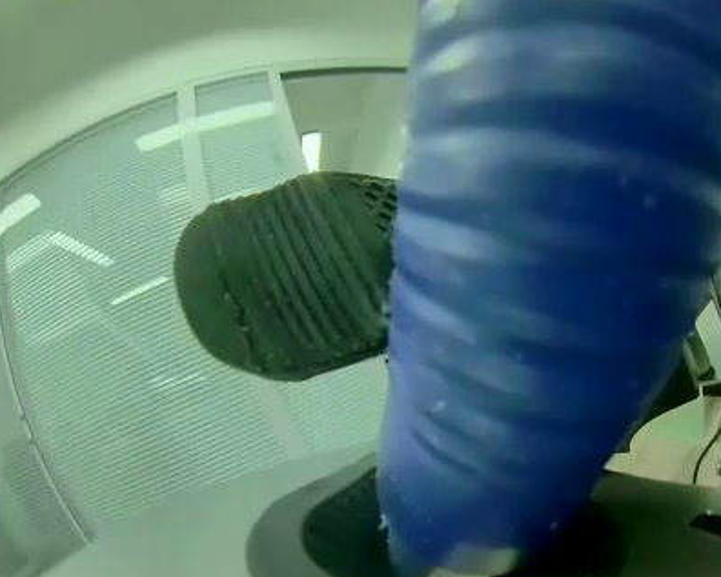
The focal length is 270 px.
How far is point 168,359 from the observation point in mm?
1063

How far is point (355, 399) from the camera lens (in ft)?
3.889

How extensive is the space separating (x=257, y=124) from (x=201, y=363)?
1.126 m

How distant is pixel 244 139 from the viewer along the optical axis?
125.3 cm

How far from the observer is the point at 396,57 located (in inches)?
59.49

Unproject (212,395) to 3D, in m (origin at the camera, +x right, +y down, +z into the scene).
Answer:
(-0.628, 0.430, 1.072)

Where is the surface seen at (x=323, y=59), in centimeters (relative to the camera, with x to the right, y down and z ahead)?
(-27.8, -133.9, 139.5)

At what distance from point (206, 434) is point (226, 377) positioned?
26.1cm

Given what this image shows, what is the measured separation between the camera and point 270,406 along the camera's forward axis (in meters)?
1.107

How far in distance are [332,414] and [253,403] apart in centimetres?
33.3

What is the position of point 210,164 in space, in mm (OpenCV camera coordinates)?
(-711, -568, 1203)

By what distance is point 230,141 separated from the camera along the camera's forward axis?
4.056ft

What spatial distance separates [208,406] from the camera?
106.1cm

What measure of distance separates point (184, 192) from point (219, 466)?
118.7cm

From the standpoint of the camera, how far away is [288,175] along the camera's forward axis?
50.23 inches

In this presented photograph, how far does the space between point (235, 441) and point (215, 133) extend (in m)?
1.387

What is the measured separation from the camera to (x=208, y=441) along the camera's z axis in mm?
1035
